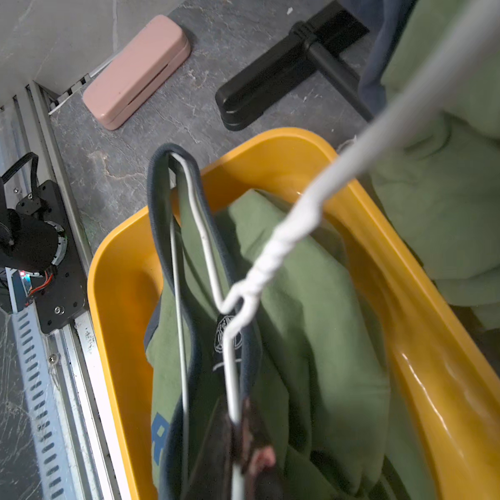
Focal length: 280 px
Operator: Say whether the small yellow bin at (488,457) is less than 31 cm from the pincer tips.
Options: No | Yes
Robot: Yes
